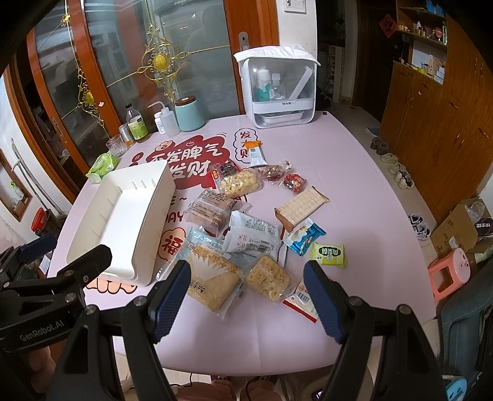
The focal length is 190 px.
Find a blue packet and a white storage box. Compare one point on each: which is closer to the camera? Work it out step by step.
Blue packet: pixel (303, 234), depth ≈ 35.8 cm
White storage box: pixel (124, 217), depth ≈ 46.3 cm
Comparison: 35.8 < 46.3
Closer to the camera: blue packet
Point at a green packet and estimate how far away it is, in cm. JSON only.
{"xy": [331, 255], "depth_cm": 32.7}
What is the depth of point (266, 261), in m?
0.32
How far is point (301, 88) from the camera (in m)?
0.54
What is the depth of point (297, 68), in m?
0.49
